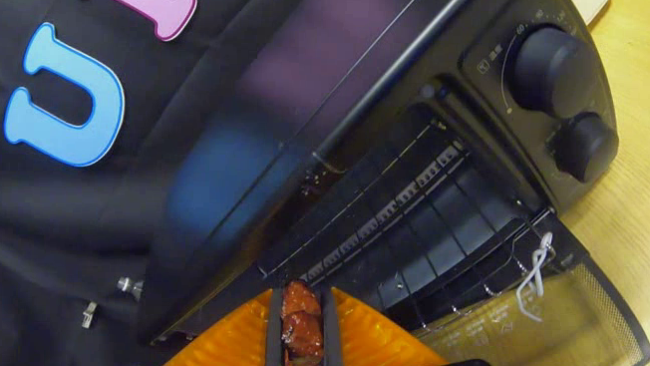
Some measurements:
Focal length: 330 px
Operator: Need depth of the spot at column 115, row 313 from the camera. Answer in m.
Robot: 0.692 meters
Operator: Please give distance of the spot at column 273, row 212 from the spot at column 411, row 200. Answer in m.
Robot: 0.189 meters
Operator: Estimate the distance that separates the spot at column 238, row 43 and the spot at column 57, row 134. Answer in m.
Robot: 0.488 meters
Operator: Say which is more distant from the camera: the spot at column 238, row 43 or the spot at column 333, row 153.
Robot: The spot at column 238, row 43
